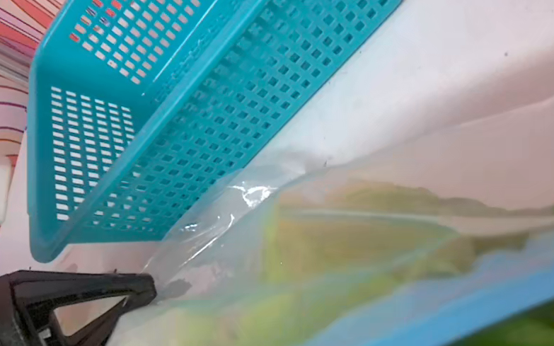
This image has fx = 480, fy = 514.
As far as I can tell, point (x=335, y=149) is 34.2 cm from the camera.
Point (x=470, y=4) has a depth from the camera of 30.2 cm.
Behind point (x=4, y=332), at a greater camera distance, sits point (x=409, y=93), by 5.6 cm.
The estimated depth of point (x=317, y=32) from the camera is 32.6 cm.
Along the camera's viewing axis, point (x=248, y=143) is 38.5 cm out.
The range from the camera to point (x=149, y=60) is 54.5 cm.
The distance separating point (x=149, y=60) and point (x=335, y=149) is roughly 28.5 cm.
